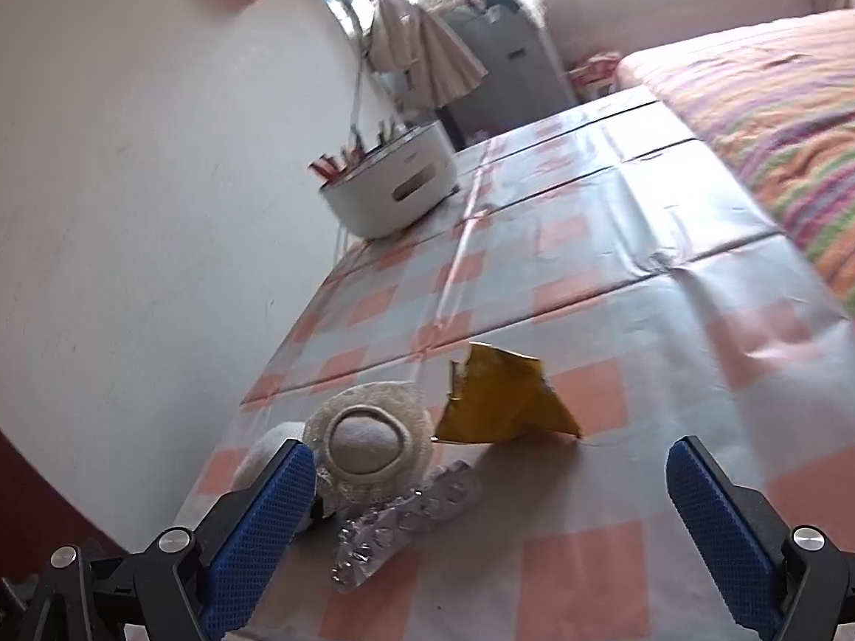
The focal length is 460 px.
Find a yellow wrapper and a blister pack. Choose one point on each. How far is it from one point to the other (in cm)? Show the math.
Yellow wrapper: at (502, 400), depth ≈ 22.3 cm
Blister pack: at (406, 526), depth ≈ 21.1 cm
Difference in the image plane ≈ 8.1 cm
Depth difference = 22.3 - 21.1 = 1.2 cm
Straight-line distance = √(difference in the image plane² + depth difference²) = √(8.1² + 1.2²) = 8.2 cm
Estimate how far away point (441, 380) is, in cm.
32.7
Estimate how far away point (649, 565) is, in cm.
15.8
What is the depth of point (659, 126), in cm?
55.4
